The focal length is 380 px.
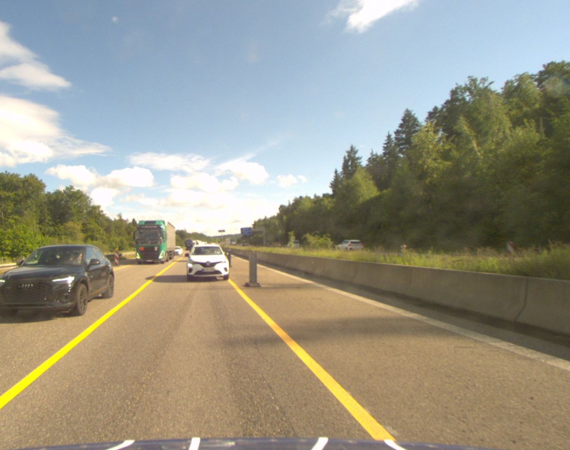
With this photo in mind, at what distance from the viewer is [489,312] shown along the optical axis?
8082mm

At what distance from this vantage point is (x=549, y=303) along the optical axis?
278 inches

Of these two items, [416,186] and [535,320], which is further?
[416,186]

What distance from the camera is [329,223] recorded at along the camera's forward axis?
84175 mm

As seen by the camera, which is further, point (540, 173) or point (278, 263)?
point (540, 173)

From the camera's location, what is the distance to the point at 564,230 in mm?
33951

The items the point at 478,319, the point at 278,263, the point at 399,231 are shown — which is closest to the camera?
the point at 478,319

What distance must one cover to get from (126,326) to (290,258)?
17.3 meters

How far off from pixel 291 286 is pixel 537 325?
27.5 feet

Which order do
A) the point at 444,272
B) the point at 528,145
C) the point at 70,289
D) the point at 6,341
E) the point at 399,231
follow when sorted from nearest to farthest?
the point at 6,341, the point at 70,289, the point at 444,272, the point at 528,145, the point at 399,231

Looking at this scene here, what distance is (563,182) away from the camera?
112 feet

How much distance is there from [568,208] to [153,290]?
3265cm

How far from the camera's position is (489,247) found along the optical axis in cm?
4106

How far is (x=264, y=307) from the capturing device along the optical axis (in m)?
9.88

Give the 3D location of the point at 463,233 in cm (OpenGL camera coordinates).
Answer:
(1750, -114, -4460)

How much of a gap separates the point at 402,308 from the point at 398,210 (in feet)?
164

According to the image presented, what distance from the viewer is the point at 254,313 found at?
891cm

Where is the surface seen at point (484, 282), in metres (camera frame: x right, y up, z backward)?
(3.70, -1.17, -8.46)

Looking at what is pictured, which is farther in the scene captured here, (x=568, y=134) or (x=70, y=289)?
(x=568, y=134)

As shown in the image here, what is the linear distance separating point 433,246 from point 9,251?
47.1 metres

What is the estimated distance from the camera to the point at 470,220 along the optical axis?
45722 millimetres

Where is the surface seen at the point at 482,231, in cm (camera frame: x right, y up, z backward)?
(1720, -84, -4012)

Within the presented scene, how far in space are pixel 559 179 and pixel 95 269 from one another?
3589 cm
